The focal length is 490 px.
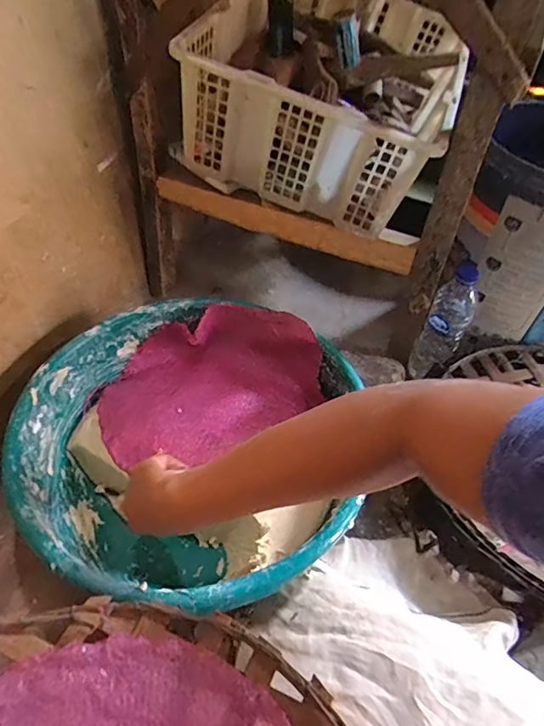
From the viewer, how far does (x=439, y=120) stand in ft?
2.07

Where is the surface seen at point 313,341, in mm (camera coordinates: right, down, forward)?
(59, -31, 694)

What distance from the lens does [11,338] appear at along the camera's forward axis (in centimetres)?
64.3

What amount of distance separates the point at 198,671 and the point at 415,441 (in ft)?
0.71

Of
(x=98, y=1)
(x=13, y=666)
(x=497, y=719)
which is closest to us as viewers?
(x=13, y=666)

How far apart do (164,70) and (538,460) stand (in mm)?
667

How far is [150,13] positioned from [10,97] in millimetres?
212

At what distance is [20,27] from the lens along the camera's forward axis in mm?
524

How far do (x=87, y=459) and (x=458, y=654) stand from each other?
50.3cm

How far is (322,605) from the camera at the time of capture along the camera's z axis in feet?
1.63

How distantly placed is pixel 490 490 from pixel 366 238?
49.5 cm

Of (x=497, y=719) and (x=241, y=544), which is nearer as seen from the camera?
(x=497, y=719)

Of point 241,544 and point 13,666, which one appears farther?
point 241,544

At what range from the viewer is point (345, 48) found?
2.369 ft

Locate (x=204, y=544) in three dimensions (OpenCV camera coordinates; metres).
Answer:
(-0.092, 0.246, 0.661)

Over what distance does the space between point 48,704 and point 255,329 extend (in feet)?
1.67

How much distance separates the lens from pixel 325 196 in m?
0.67

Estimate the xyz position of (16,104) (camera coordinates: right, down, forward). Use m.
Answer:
(-0.287, -0.290, 0.548)

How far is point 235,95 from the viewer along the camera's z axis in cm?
59.3

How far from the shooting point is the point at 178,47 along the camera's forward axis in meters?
0.57

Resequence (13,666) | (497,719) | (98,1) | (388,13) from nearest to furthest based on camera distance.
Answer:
1. (13,666)
2. (497,719)
3. (98,1)
4. (388,13)

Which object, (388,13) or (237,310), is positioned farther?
(388,13)

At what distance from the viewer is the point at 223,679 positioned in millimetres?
335
